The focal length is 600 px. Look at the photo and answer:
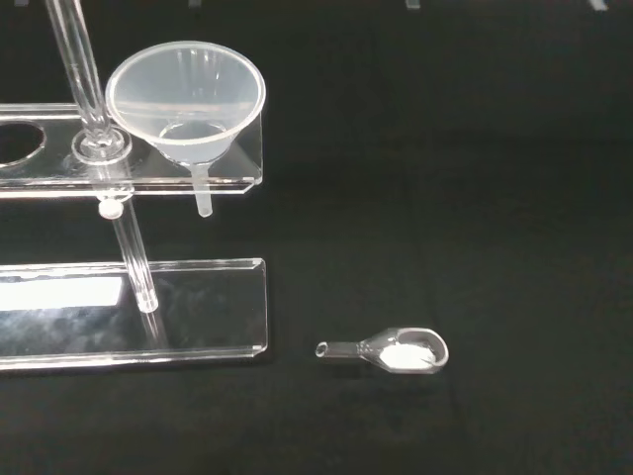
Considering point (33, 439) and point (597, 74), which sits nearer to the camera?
point (33, 439)

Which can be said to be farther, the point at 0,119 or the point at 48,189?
the point at 0,119

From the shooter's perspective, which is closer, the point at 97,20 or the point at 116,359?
the point at 116,359

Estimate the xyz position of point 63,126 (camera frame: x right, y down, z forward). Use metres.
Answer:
(-0.162, -0.071, 0.387)

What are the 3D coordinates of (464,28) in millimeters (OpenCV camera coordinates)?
(201, -293, 846)

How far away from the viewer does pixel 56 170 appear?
363 mm

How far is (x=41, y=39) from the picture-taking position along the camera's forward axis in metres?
0.771

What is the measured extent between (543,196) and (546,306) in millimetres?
143

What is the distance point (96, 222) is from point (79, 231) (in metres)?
0.017

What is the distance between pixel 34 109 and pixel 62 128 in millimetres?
27

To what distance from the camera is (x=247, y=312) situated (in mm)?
519

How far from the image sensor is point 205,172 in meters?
0.364

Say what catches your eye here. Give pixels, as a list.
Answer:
- little glass scoop (396, 349)

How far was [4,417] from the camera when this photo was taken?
44.9 cm

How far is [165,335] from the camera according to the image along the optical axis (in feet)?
1.639

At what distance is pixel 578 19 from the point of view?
0.878 metres

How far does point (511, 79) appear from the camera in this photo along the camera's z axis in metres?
0.771

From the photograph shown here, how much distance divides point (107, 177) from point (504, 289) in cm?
35.9
